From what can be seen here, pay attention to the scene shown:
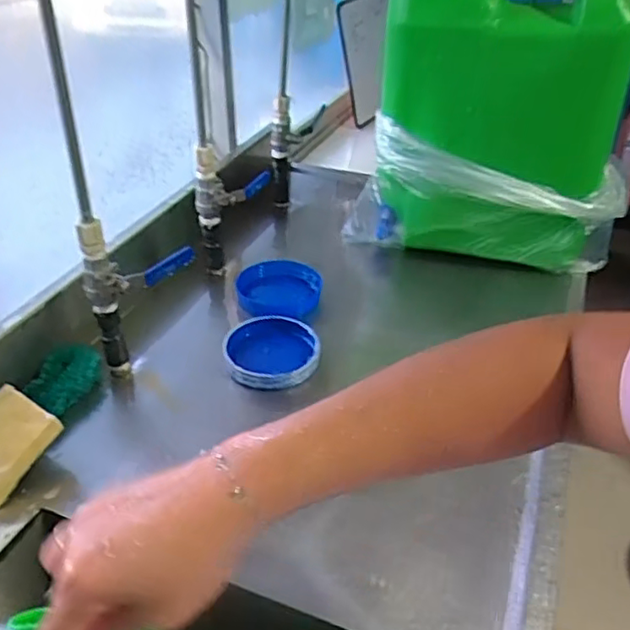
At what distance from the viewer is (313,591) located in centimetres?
55.3

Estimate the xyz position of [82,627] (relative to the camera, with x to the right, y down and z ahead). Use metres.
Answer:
(-0.110, 0.148, 0.300)

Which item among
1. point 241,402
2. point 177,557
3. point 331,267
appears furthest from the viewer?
point 331,267

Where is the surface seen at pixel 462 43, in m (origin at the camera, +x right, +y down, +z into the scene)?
(0.202, -0.371, 0.867)

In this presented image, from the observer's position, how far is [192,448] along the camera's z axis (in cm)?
74.8

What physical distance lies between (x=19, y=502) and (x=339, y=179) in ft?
2.878

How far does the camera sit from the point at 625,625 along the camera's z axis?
1.379 metres

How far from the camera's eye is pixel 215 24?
1126 millimetres

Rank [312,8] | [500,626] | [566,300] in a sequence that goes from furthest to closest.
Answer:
1. [312,8]
2. [566,300]
3. [500,626]

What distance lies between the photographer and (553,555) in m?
0.587

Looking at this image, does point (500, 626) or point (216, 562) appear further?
point (500, 626)

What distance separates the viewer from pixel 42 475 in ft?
2.283

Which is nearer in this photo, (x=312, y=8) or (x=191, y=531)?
(x=191, y=531)

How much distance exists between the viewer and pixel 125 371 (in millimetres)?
793

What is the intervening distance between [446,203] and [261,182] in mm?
279

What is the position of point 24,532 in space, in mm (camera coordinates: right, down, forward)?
(-279, 209, 609)

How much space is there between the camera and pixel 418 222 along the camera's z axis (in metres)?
0.994

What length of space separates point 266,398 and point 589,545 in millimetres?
988

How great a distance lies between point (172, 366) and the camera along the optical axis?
3.344ft

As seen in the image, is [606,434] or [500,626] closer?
[606,434]

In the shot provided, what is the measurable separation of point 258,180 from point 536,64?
423 millimetres

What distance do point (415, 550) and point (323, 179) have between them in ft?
2.855

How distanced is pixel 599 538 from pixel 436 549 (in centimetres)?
95.1
